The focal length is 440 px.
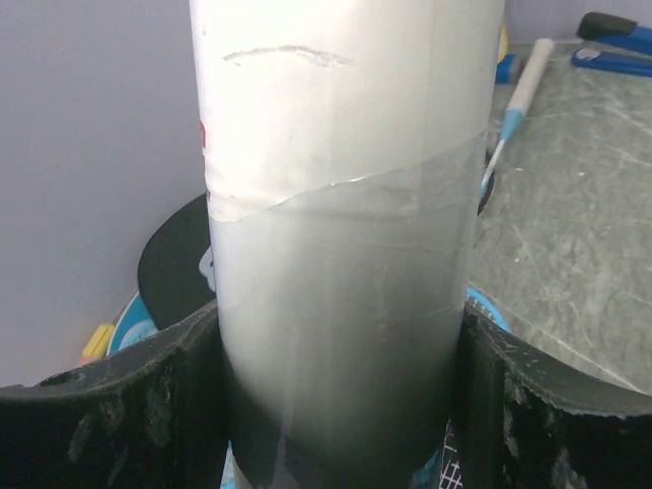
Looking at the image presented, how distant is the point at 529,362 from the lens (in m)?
0.084

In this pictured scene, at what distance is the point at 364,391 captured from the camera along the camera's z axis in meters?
0.091

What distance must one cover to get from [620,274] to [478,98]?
391 millimetres

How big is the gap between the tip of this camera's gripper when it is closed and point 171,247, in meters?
0.477

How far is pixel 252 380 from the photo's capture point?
0.324 ft

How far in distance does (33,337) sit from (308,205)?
0.557 m

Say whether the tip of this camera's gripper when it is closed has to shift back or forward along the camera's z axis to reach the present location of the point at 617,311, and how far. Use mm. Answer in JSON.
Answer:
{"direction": "forward", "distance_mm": 216}

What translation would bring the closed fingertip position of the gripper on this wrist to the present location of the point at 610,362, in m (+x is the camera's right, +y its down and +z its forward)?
(0.230, 0.080, 0.194)

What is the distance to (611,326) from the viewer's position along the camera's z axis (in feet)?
1.179

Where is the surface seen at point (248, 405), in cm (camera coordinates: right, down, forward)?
(-1.8, 3.7, 10.3)

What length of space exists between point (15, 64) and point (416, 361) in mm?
537

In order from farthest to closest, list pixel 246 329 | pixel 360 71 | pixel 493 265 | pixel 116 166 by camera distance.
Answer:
pixel 116 166 → pixel 493 265 → pixel 246 329 → pixel 360 71

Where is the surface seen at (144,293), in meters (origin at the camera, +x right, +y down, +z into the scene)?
(-0.214, 0.059, 0.541)

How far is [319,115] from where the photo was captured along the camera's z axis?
0.246 ft

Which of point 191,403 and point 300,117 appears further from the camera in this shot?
point 191,403

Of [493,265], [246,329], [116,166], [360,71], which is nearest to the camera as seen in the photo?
[360,71]

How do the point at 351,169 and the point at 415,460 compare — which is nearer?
the point at 351,169

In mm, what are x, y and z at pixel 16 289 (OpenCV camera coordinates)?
(-330, 49, 498)

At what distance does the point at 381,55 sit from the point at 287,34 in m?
0.016

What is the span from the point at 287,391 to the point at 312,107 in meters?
0.058

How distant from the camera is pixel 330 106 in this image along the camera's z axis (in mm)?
74

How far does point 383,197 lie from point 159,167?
0.588 metres

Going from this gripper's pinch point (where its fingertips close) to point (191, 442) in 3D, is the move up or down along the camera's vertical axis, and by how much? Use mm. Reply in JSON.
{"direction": "down", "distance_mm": 25}

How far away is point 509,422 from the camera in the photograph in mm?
75

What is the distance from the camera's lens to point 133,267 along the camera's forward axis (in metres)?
0.603

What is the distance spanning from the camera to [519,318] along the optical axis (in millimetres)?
395

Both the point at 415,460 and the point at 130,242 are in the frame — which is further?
the point at 130,242
